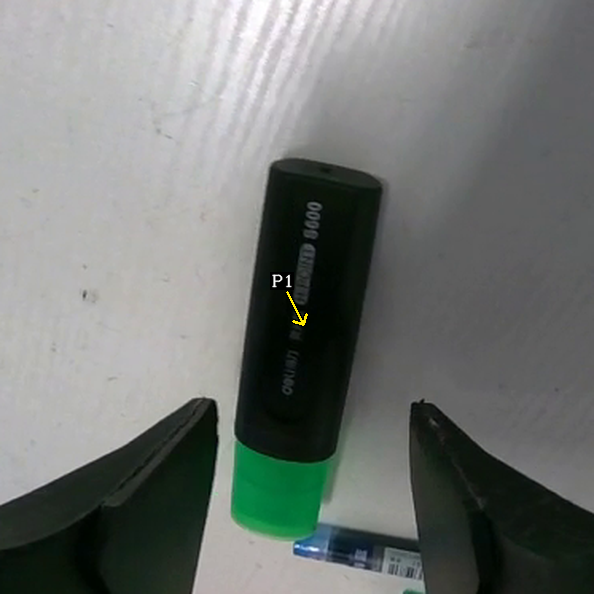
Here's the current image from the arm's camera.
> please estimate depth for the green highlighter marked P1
14 cm
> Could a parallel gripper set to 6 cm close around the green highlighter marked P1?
Yes
